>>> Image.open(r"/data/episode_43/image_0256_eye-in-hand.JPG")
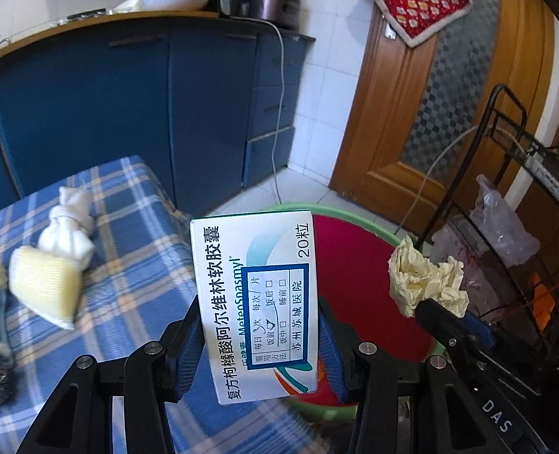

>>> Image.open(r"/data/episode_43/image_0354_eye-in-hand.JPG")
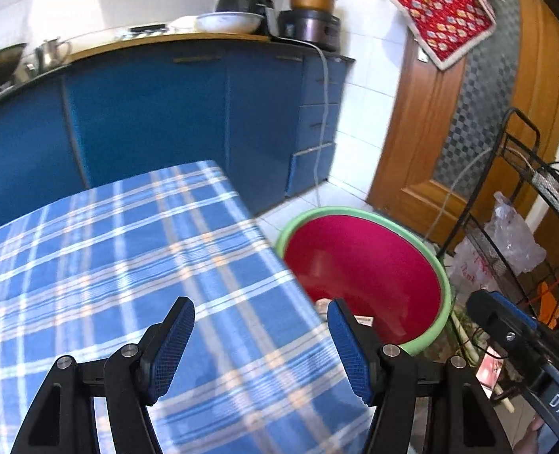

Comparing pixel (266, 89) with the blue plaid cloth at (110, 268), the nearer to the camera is the blue plaid cloth at (110, 268).
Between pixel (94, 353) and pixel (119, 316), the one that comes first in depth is pixel (94, 353).
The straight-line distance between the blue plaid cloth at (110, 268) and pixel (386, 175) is 125.9 cm.
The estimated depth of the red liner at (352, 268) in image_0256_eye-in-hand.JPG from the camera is 33.1 cm.
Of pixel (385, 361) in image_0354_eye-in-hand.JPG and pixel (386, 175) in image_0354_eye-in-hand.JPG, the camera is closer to pixel (385, 361) in image_0354_eye-in-hand.JPG.
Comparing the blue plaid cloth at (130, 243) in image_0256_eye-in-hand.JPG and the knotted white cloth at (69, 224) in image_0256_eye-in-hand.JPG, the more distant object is the blue plaid cloth.
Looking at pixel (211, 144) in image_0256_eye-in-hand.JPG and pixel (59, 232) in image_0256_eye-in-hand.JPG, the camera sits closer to pixel (59, 232) in image_0256_eye-in-hand.JPG.
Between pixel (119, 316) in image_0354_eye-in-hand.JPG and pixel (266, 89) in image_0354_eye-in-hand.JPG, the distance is 84.4 cm.
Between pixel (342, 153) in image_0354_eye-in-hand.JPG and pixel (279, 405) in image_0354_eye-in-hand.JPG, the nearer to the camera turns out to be pixel (279, 405) in image_0354_eye-in-hand.JPG.
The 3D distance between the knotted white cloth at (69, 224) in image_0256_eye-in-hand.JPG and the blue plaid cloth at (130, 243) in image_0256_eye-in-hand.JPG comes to 6.1 cm.
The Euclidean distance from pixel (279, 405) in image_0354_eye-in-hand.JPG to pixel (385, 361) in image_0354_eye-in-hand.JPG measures 12.0 cm.
